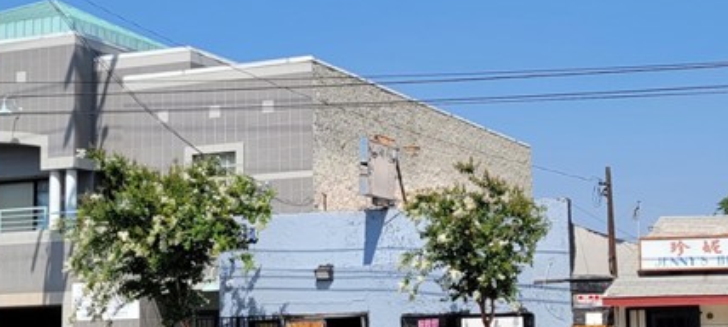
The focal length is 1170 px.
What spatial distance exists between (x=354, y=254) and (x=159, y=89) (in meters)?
10.0

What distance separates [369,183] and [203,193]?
3.67m

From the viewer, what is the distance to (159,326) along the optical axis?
30.1 m

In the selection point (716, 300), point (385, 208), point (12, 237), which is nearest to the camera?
point (716, 300)

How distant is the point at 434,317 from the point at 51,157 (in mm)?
13565

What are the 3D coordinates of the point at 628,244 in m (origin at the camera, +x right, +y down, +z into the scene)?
(5.83, 1.78, 25.43)

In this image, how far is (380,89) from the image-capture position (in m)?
33.1

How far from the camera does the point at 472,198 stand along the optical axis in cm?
1955

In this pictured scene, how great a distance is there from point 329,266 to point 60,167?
10.8 m

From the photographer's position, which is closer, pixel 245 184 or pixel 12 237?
pixel 245 184

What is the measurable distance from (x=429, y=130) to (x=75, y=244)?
14.7 m

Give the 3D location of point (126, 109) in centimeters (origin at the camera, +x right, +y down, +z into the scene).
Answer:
(-623, -140, 3187)

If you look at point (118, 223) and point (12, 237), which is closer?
point (118, 223)

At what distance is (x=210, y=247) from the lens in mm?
22190

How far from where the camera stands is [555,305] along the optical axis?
21765 millimetres

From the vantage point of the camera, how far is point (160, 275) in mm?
22125

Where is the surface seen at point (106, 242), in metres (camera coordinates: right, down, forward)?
(-4.76, 1.48, 22.32)

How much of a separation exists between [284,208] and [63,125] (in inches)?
268

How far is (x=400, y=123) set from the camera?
33.8 meters

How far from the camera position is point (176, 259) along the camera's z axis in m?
22.0

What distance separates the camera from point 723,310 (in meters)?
20.5

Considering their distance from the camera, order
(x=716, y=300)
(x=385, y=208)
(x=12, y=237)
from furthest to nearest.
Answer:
(x=12, y=237), (x=385, y=208), (x=716, y=300)
